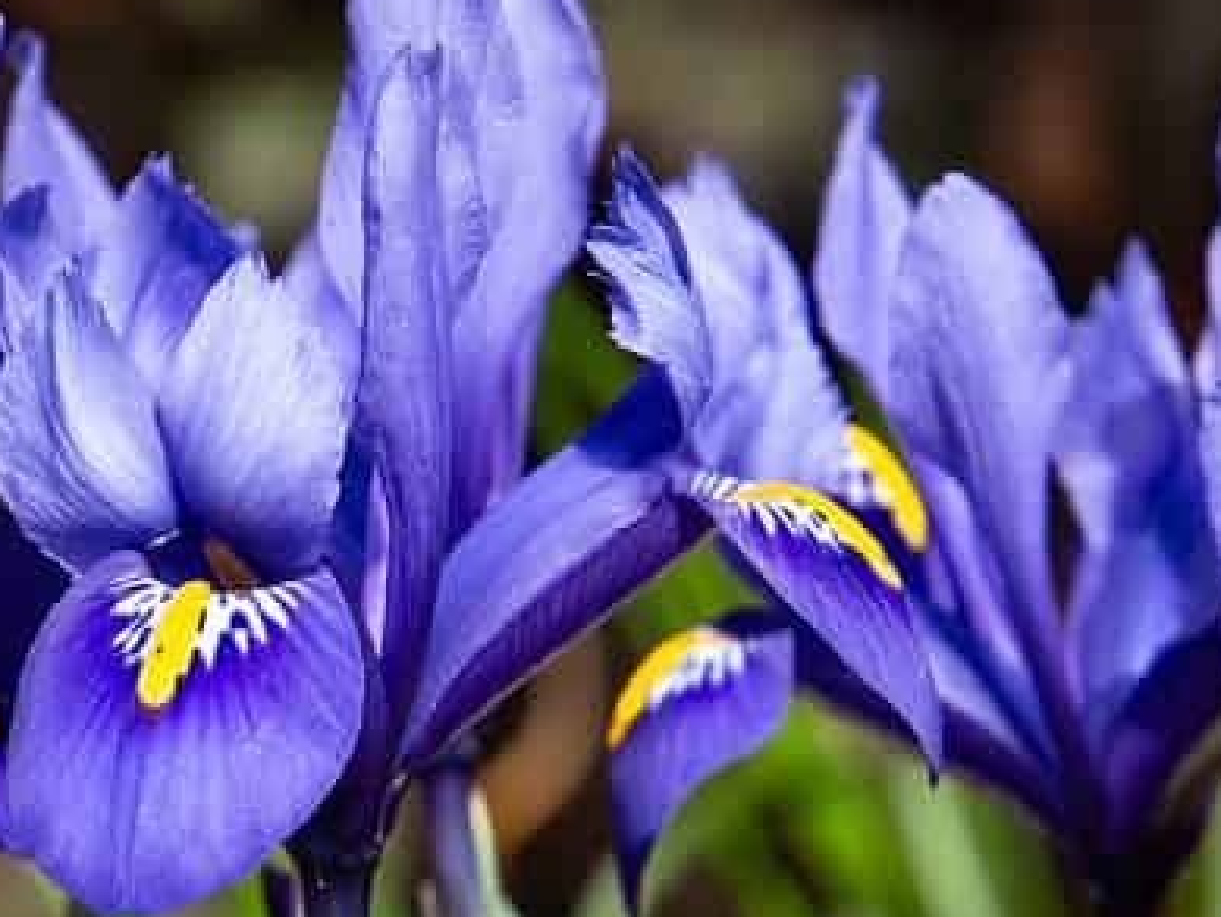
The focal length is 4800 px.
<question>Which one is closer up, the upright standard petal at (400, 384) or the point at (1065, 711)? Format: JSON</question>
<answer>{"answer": "upright standard petal at (400, 384)"}</answer>
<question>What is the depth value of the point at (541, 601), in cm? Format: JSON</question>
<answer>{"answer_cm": 36.5}</answer>
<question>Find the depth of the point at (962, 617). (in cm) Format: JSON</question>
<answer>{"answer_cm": 42.1}</answer>
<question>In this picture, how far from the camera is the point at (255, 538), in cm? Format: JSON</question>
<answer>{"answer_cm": 35.5}</answer>
